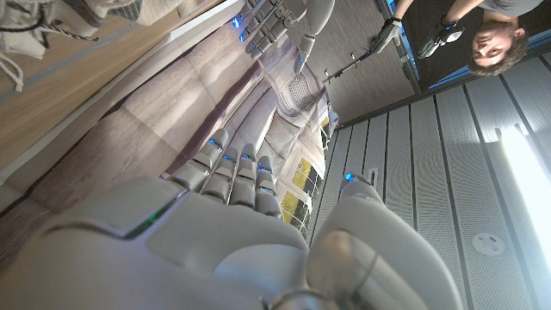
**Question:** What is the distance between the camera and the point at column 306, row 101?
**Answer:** Around 1.048 meters.

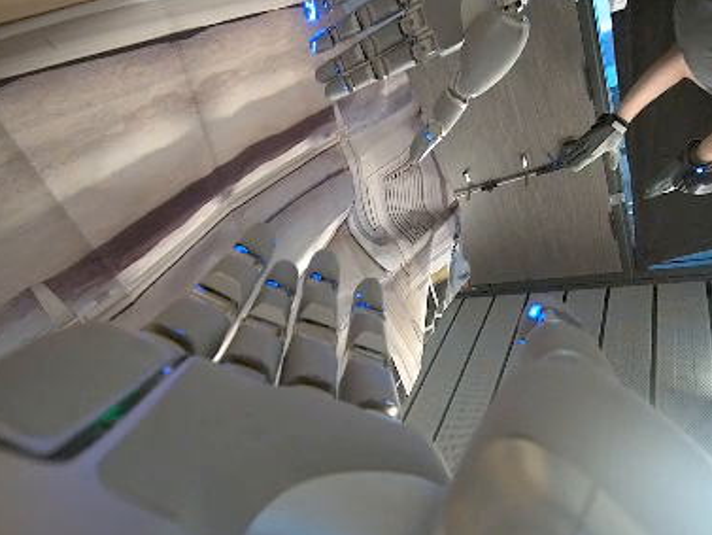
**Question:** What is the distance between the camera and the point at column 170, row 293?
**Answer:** Around 0.565 meters.

